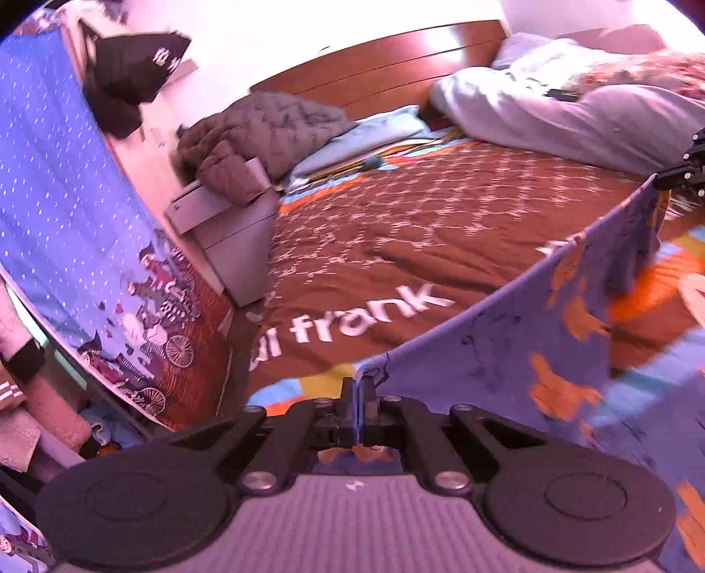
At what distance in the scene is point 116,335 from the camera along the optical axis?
23.28 inches

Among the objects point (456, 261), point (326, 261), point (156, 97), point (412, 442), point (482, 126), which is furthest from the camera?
point (156, 97)

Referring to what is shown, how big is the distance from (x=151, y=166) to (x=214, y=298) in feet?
2.07

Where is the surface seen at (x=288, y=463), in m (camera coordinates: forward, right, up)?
(0.066, -0.015, -0.035)

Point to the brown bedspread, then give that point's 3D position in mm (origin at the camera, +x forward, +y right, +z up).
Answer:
(397,247), at (567, 72, 104)

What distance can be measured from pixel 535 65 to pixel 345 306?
4.270 feet

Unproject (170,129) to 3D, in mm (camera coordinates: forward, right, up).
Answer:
(1273, -929, 888)

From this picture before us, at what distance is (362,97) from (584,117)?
1.13 metres

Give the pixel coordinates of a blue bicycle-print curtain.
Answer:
[66, 221]

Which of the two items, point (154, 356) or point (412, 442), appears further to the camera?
point (154, 356)

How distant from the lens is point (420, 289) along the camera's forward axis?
17.93 inches

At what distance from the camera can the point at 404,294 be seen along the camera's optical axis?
1.498 feet

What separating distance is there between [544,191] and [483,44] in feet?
4.59

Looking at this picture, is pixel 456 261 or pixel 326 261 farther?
pixel 326 261

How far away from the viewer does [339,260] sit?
600mm

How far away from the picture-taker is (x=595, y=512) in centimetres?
4.0

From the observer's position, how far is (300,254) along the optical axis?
0.67m

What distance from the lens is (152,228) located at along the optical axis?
0.81 meters

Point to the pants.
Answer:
(507,353)

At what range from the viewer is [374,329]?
0.41 meters
